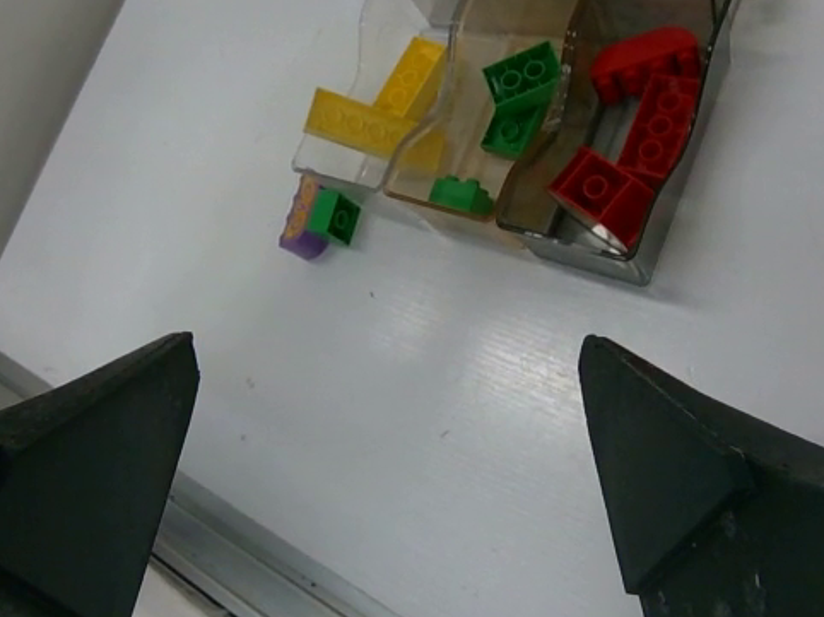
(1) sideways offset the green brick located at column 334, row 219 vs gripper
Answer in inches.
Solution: left by 2.0 inches
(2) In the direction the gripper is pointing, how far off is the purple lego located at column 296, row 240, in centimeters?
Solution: 24.3 centimeters
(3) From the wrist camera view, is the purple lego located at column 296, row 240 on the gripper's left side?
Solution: yes
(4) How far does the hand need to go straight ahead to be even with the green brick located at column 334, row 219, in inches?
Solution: 9.8 inches
